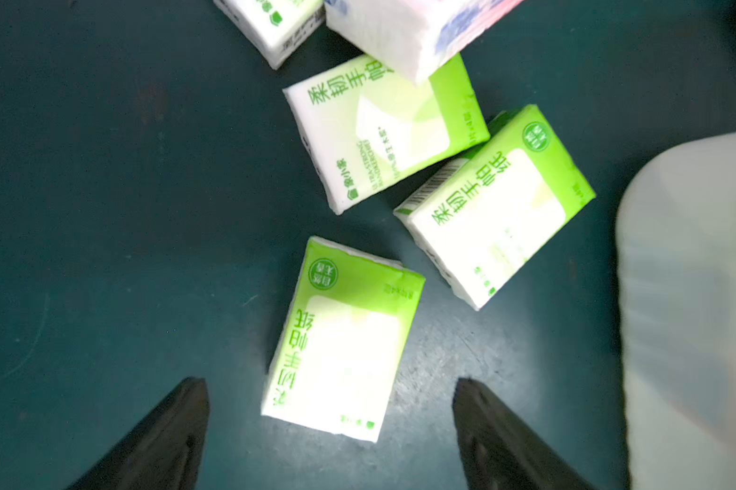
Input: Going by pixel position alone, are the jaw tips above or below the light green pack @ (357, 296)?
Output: Below
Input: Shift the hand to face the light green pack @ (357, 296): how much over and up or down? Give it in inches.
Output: Right 0.4 inches, then up 0.1 inches
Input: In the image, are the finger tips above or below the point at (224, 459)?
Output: Above
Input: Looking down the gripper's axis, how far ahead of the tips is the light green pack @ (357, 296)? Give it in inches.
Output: Around 1.7 inches
